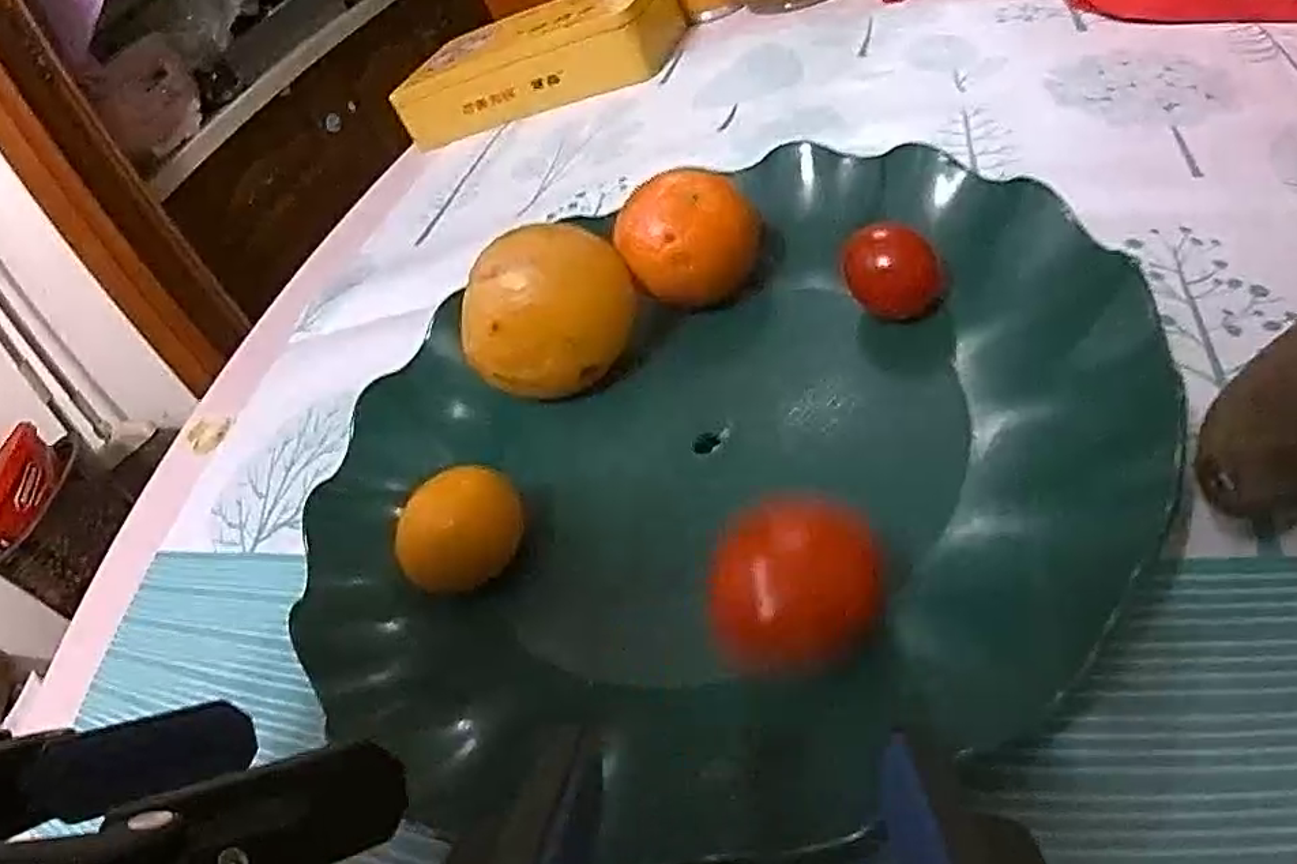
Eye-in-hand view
Toward the yellow box at column 605, row 37, the tomato at column 794, row 571 must move in the image in this vertical direction: up.
Pushing the tomato at column 794, row 571 to the yellow box at column 605, row 37 moves it, in depth from the camera, farther
